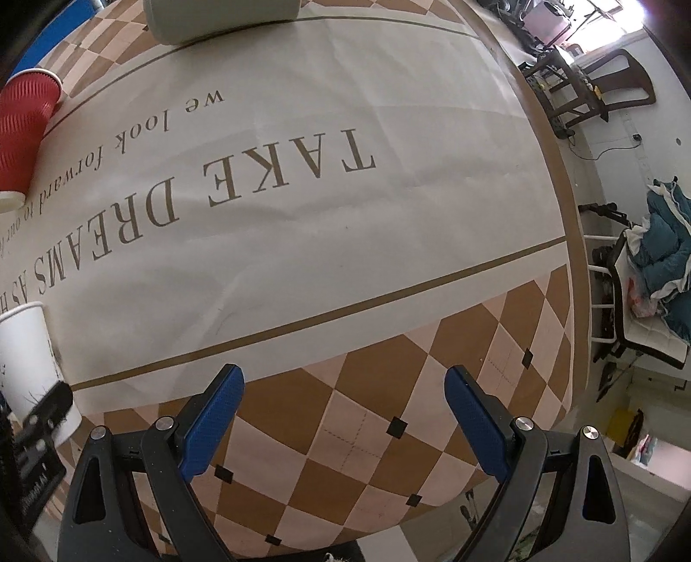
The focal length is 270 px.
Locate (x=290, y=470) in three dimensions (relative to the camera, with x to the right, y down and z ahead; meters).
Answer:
(-0.035, 0.116, 0.145)

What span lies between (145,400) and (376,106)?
23.9 centimetres

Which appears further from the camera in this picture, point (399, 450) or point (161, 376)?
point (399, 450)

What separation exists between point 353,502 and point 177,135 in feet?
0.915

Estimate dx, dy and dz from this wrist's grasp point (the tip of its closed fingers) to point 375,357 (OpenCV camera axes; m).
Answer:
(0.017, 0.000, 0.021)

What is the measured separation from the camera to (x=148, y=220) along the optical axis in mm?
120

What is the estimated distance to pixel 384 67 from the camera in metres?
0.139

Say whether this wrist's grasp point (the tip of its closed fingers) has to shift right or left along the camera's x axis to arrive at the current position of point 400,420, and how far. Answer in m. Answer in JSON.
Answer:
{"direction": "right", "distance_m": 0.036}

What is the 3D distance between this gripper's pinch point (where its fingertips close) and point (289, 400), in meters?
0.043

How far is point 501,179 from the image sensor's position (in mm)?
161

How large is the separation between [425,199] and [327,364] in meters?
0.113

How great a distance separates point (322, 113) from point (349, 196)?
5.8 centimetres

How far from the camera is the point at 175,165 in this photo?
121mm

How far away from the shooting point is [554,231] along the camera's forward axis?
0.578 ft

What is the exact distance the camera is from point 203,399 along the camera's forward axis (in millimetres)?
82

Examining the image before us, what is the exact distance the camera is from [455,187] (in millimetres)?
154

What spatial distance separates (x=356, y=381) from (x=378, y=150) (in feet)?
0.451

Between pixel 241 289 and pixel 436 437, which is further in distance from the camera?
pixel 436 437

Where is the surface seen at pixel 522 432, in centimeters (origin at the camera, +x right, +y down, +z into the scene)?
(5.6, 4.3, 6.1)

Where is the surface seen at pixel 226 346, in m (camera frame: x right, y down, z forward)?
(-0.064, 0.029, 0.134)

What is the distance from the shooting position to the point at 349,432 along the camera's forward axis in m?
0.151

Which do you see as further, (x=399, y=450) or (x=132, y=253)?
(x=399, y=450)

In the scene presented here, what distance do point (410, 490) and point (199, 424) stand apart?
0.177m

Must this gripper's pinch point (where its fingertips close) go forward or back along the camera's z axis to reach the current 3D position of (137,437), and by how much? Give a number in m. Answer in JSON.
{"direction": "back", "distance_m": 0.072}

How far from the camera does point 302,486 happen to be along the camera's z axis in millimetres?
147
